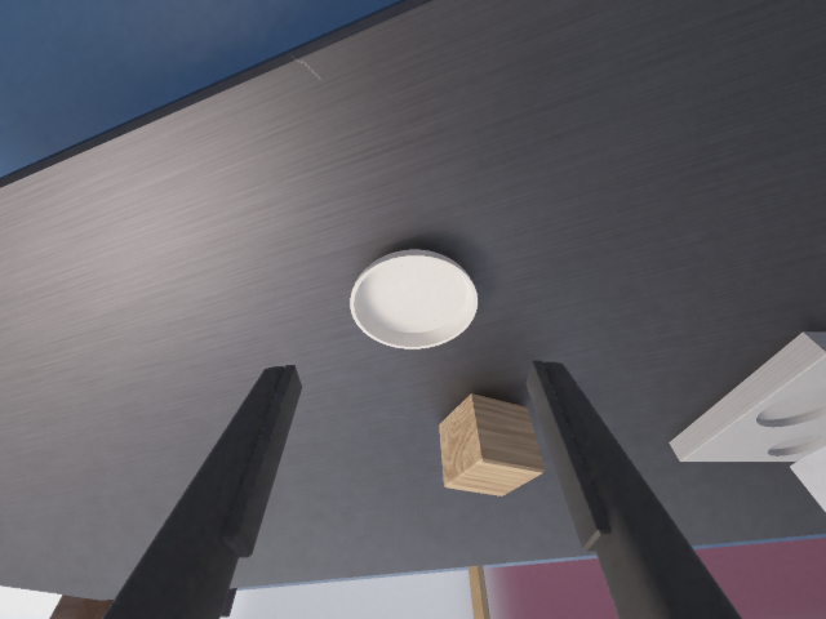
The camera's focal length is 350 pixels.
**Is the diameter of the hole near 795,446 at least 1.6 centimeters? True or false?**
True.

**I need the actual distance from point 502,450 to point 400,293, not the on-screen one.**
11.3 centimeters.

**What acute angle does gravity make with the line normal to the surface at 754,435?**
0°.

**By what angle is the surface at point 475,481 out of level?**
0°.

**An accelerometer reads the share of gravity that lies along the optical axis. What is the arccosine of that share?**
44°.

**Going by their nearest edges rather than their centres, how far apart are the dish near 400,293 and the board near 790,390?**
18.5 centimeters.

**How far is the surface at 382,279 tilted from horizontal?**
0°.

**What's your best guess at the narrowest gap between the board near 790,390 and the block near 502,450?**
13.1 centimeters.

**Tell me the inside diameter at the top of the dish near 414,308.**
5.3 centimeters.

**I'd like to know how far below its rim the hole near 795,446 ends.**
0.5 centimeters.

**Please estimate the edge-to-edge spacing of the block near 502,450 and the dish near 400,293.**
6.3 centimeters.

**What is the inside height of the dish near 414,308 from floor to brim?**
0.8 centimeters.

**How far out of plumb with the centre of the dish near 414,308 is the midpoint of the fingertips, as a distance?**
3.4 centimeters.

